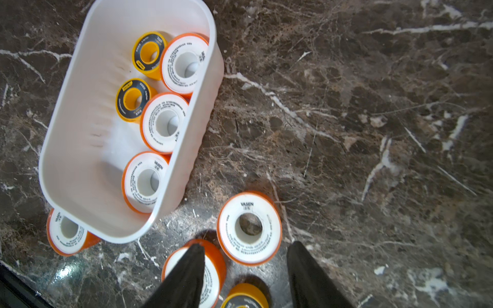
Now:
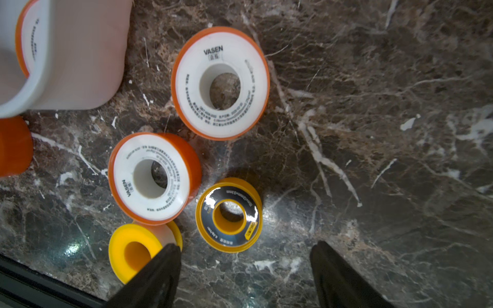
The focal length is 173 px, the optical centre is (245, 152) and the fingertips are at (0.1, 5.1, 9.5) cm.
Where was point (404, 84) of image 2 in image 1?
[375, 241]
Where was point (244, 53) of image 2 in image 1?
[267, 210]
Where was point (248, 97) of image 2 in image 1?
[267, 238]
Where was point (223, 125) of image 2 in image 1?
[248, 254]
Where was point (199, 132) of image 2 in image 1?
[231, 255]
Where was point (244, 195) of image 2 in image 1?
[256, 305]
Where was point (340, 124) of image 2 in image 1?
[330, 260]
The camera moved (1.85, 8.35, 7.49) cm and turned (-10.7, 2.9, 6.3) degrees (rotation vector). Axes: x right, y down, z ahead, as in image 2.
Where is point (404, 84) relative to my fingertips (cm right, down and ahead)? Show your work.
Match in image 1: (375, 241)
Lens distortion: small, but non-square pixels can throw off triangulation
Depth by eye ~ 12.8 cm
Right of the camera ~ 11.8 cm
Down from the camera ~ -4.7 cm
Offset = (right, down, depth) - fingertips = (11.8, -4.7, 12.8) - (0.1, 5.1, 9.5) = (11.7, -9.8, 3.3) cm
Between the fingers? no
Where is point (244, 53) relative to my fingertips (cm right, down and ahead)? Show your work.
Match in image 1: (267, 210)
Lens distortion: small, but non-square pixels can throw off triangulation
Depth by eye ~ 11.9 cm
Right of the camera ~ 0.0 cm
Down from the camera ~ -6.4 cm
Offset = (right, down, depth) - fingertips = (0.0, -6.4, 11.9) - (0.1, 5.1, 9.5) = (-0.1, -11.5, 2.4) cm
Between the fingers? no
